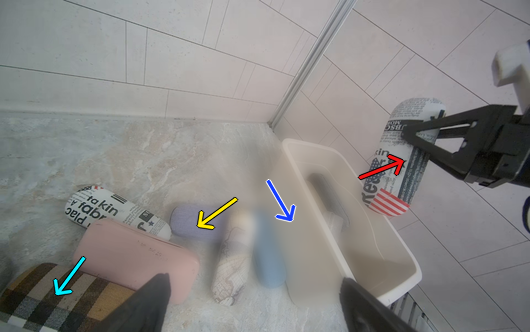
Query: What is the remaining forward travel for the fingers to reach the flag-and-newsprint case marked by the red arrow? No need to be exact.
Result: 18 centimeters.
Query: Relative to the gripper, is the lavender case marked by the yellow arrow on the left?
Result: Yes.
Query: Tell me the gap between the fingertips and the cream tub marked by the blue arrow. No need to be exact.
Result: 30 centimeters.
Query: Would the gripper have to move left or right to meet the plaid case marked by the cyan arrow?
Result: Left.
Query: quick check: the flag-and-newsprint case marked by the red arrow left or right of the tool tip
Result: Right.
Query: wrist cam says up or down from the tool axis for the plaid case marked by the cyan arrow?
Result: Down.
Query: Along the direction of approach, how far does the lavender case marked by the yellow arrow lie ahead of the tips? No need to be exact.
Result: 22 centimeters.
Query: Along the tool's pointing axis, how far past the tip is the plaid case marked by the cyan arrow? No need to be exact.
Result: 7 centimeters.
